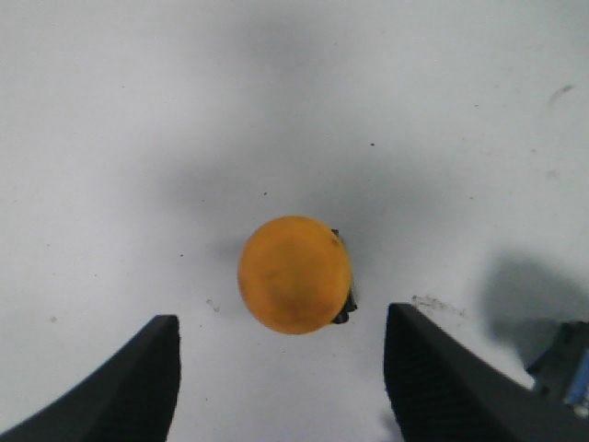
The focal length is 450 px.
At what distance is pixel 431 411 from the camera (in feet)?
0.265

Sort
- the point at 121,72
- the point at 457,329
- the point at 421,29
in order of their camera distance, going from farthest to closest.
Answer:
the point at 121,72, the point at 421,29, the point at 457,329

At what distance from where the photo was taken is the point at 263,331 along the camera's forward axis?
0.227 metres

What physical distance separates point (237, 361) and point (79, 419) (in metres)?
0.169

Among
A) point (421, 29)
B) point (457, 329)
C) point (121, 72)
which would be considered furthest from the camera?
point (121, 72)

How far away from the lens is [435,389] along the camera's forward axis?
0.261ft

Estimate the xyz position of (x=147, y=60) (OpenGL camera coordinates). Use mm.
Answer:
(-84, 80, -258)

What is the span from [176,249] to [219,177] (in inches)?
1.75

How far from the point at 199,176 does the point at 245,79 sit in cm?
5.9

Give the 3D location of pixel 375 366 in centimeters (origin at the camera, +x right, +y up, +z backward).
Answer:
(3.8, -7.8, -21.5)

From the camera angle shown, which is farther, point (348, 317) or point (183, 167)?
point (183, 167)

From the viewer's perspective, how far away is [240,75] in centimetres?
24.8

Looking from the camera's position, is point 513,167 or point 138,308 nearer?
point 513,167

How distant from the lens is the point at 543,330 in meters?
0.203

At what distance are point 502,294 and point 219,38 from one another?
19.7 centimetres

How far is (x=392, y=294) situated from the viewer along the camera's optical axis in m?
0.218

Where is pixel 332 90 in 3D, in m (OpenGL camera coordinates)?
(0.020, 0.058, -0.238)

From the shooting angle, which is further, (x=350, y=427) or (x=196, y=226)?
(x=196, y=226)

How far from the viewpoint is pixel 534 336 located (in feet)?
0.663

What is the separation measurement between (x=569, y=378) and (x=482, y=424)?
11.3cm

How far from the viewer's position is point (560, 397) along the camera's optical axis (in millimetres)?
150

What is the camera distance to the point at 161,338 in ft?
0.313

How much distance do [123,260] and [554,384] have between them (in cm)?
20.4
